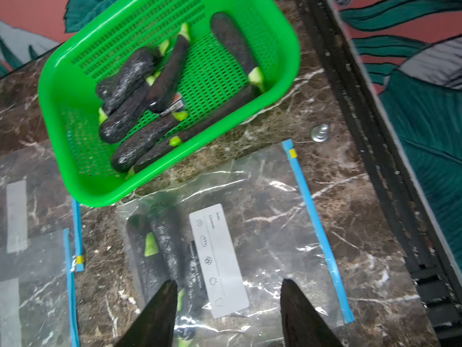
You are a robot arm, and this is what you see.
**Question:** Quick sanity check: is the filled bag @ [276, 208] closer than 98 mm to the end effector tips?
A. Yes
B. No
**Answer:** B

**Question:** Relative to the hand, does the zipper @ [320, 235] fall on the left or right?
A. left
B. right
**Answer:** B

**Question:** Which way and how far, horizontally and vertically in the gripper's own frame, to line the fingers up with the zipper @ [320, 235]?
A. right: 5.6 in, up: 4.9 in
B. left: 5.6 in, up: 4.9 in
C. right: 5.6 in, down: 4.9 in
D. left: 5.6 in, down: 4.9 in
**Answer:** C

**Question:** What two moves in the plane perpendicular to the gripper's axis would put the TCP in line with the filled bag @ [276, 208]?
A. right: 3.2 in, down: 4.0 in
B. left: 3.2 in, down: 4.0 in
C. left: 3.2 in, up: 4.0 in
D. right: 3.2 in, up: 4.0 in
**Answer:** A

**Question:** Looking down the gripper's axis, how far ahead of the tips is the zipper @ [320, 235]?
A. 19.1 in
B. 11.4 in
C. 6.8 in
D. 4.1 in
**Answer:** C

